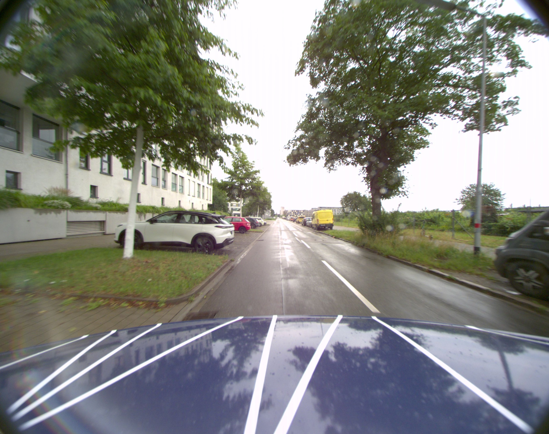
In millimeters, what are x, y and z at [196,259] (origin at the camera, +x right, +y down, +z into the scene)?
(-2754, 1384, 6699)

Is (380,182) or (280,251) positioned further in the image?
(380,182)

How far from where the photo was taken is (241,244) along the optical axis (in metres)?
11.6

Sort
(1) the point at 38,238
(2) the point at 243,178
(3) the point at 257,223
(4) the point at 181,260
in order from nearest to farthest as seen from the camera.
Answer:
1. (4) the point at 181,260
2. (1) the point at 38,238
3. (2) the point at 243,178
4. (3) the point at 257,223

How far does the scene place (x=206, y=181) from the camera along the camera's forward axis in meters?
34.5

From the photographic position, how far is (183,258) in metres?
6.69

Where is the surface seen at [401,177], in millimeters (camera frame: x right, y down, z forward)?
(6806, -2235, 10465)

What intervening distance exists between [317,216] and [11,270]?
72.8ft

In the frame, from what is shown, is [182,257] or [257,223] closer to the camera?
[182,257]

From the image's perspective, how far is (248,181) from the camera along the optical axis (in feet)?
68.5

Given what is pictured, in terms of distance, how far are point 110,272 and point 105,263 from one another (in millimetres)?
707

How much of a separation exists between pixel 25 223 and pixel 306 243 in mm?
12167

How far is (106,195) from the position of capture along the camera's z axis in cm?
1447

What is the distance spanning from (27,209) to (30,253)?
238 cm

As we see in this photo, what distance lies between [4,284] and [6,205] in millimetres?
5935

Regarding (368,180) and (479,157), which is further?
(368,180)

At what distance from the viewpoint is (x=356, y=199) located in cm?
6623

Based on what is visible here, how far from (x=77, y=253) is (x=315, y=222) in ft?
71.9

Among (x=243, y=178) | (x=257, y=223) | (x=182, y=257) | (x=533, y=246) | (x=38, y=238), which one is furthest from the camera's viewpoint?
(x=257, y=223)

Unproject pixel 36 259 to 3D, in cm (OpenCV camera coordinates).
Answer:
(-724, 121, 585)

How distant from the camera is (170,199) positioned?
2307 centimetres

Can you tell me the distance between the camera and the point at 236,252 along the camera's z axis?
29.3 feet

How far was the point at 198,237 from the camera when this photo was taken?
7193 millimetres
